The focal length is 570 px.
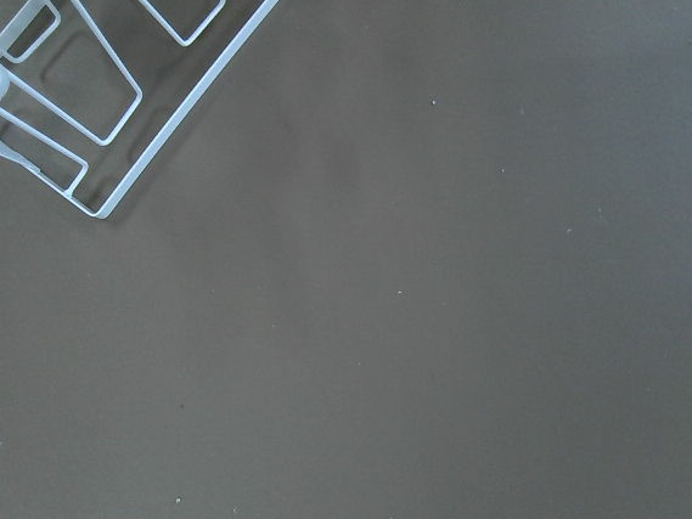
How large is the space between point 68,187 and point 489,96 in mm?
294

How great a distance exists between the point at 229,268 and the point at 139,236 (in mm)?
65

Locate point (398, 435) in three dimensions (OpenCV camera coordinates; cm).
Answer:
(3.5, 11.7, 37.7)

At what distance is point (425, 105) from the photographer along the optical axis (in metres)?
0.39

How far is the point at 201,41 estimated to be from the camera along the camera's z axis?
388mm

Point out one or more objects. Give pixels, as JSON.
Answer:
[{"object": "wire rack", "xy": [77, 89]}]

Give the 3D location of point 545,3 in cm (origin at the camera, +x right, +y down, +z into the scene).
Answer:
(13.8, -17.7, 39.5)

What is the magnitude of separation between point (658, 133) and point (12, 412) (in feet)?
1.56

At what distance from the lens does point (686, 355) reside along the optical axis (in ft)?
1.26

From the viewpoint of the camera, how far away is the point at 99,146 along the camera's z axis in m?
0.38

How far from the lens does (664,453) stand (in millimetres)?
380

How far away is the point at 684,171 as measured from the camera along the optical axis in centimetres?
39.0

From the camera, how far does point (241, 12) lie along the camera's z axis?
15.33 inches

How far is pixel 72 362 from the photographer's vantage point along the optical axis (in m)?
0.38

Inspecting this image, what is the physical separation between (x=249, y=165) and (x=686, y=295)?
308mm
